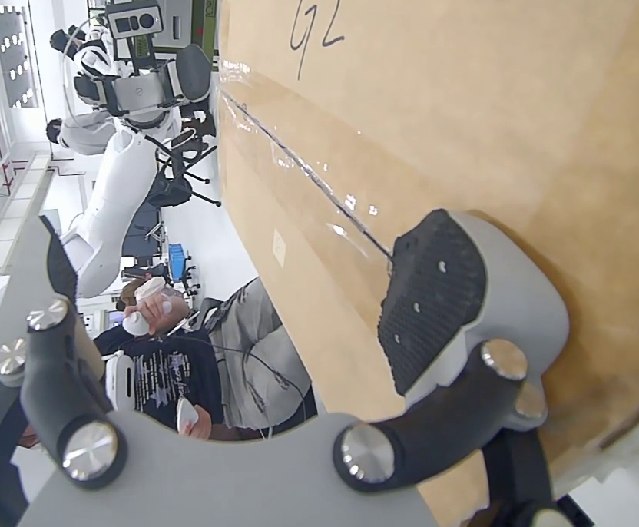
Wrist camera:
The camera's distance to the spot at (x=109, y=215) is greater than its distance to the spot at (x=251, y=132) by 12.2 inches.
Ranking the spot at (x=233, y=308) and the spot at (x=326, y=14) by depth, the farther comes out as the spot at (x=233, y=308).
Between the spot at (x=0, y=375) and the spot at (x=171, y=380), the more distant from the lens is the spot at (x=171, y=380).
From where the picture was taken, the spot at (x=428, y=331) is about 3.3 inches away.
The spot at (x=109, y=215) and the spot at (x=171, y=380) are 24.4 inches apart.
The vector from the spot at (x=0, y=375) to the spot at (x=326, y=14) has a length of 6.1 inches.
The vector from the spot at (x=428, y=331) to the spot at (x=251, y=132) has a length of 7.7 inches.
